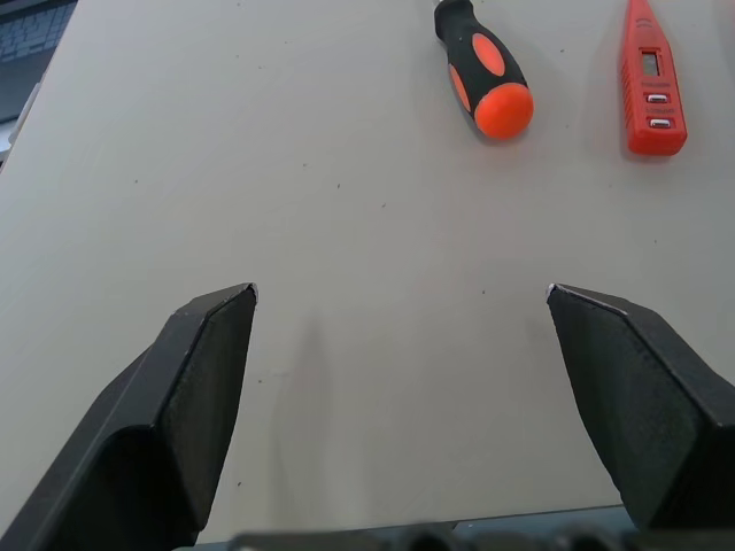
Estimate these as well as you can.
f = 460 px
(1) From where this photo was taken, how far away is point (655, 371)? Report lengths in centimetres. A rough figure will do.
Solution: 7 cm.
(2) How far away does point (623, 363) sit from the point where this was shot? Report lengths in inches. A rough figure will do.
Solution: 3 in.
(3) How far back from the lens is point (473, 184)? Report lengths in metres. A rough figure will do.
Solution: 0.16 m.
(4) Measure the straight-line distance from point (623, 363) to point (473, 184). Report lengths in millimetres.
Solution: 101 mm.
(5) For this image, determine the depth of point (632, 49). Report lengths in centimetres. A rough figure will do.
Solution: 17 cm.
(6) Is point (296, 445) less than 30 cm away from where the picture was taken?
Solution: Yes.
